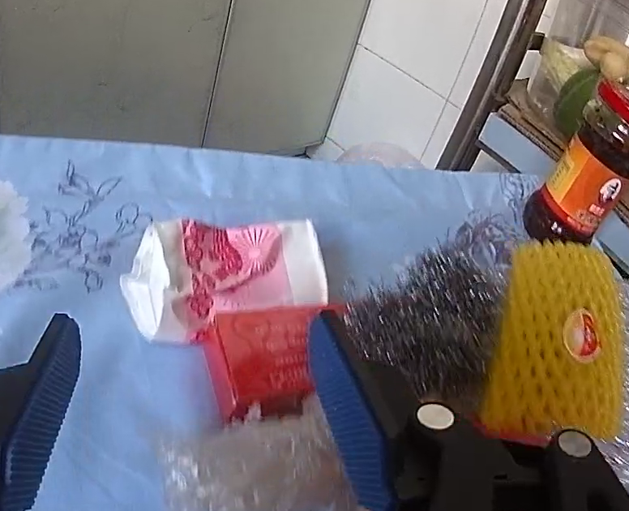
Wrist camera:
Estimate depth: pixel x=498, y=467. No need to be exact.
Answer:
8cm
Give me the direct distance from pixel x=618, y=180 to pixel x=123, y=73. No need to be exact.
Answer:
67cm
Tell me: pixel x=123, y=73 or pixel x=618, y=180, which is nearer the camera?
Answer:
Pixel x=618, y=180
Which one is more distant from the lens: pixel x=142, y=75 or pixel x=312, y=246?
Answer:
Pixel x=142, y=75
